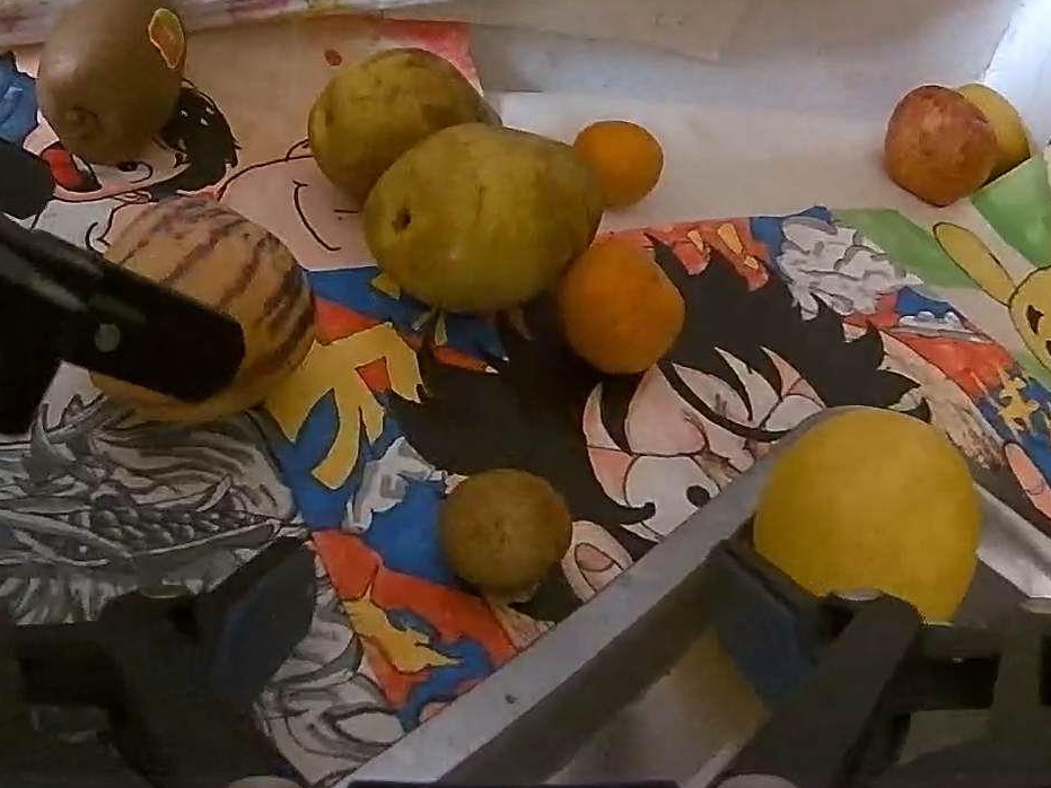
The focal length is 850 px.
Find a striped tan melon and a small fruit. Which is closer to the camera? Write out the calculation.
Striped tan melon: at (185, 243), depth ≈ 17.1 cm
Small fruit: at (618, 304), depth ≈ 23.1 cm
Depths: 17.1 < 23.1
Closer: striped tan melon
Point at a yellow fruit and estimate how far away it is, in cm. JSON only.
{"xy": [869, 502], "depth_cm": 17.0}
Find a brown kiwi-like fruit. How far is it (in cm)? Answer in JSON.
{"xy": [110, 64], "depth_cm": 23.5}
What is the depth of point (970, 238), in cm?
39.5
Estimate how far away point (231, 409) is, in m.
0.182
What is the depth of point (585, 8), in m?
0.358
